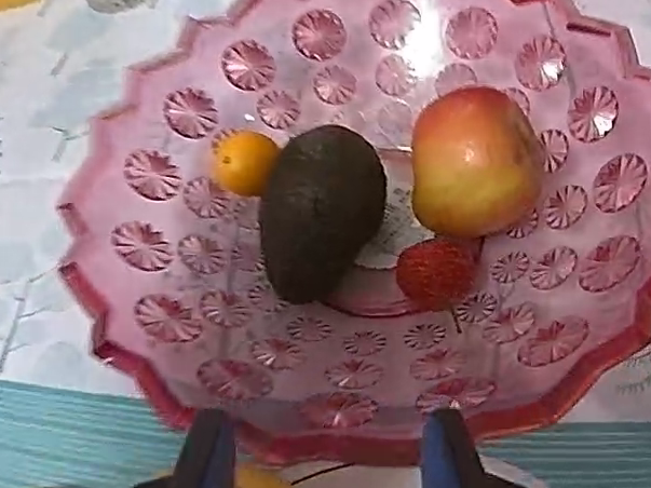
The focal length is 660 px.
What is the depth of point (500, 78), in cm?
32.9
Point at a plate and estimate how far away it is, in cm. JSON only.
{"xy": [356, 45], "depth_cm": 35.5}
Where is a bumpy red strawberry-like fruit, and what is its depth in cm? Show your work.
Position in the image: (434, 274)
Edge pixels: (395, 274), (475, 274)
Size in the image = 475 − 395 = 80 px
Actual size ≈ 3.4 cm
Depth = focal length × actual size / size in the image = 660 × 3.4 / 80 = 28.1 cm
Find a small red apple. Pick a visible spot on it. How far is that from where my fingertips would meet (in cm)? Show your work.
Where the fingertips would meet: pixel (332, 436), depth ≈ 12.9 cm
Small red apple: pixel (476, 148), depth ≈ 26.7 cm
Ahead = object depth − fingertip depth = 26.7 − 12.9 = 13.8 cm
Right of the fingertips ≈ 6.1 cm
Down from the fingertips ≈ -8.1 cm
Total distance = √(ahead² + right² + down²) = √(13.8² + 6.1² + (-8.1)²) = 17.1 cm
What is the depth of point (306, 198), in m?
0.282
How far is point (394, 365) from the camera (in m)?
0.265
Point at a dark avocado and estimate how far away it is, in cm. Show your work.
Position in the image: (321, 211)
Edge pixels: (323, 126), (323, 297)
Size in the image = 297 − 126 = 171 px
Actual size ≈ 7.6 cm
Depth = focal length × actual size / size in the image = 660 × 7.6 / 171 = 29.3 cm
